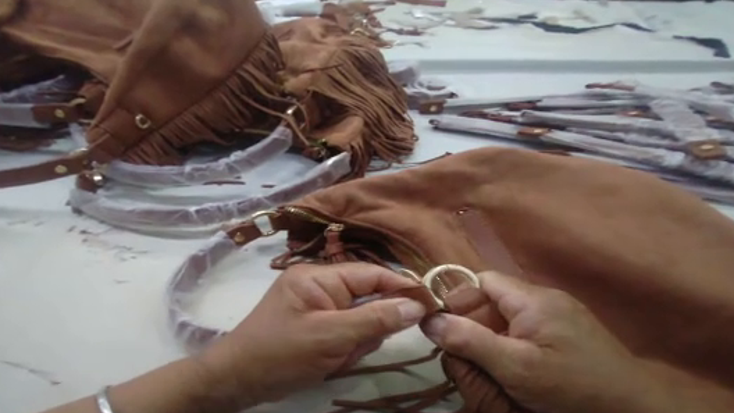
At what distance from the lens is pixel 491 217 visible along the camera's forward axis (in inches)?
13.88

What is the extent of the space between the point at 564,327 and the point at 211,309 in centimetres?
22.9

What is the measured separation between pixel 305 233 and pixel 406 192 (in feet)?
0.313

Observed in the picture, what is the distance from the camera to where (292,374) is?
18.7 centimetres

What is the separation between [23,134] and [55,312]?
41.2 cm

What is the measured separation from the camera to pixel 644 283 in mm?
280

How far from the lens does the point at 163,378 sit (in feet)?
0.611

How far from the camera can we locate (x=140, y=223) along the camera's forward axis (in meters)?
0.377

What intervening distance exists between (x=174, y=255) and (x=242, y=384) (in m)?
0.214

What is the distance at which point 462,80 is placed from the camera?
0.793m

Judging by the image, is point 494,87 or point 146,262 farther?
point 494,87

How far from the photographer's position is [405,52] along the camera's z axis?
0.943 m

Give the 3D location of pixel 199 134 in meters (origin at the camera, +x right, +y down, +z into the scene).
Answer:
(-0.182, -0.102, 0.472)

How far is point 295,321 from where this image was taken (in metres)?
0.194

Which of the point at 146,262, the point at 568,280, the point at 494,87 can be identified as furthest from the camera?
the point at 494,87

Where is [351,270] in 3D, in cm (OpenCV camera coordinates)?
(-0.9, 4.6, 23.0)

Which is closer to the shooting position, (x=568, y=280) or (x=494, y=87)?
(x=568, y=280)

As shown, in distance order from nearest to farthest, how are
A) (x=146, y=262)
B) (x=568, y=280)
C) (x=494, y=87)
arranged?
(x=568, y=280)
(x=146, y=262)
(x=494, y=87)

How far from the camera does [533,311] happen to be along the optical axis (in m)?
0.210

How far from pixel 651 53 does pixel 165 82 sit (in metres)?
0.962

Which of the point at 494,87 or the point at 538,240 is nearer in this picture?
the point at 538,240

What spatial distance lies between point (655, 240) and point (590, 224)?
0.038 m

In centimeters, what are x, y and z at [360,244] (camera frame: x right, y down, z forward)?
(-0.7, 4.3, 35.9)
